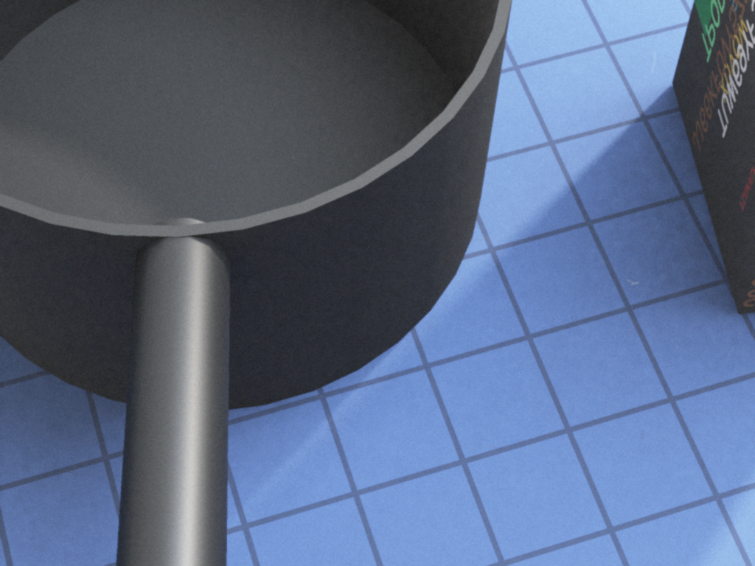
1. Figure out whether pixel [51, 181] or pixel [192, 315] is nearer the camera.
pixel [192, 315]
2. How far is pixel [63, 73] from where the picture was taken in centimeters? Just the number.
49.6
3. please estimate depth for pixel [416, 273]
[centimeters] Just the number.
42.6
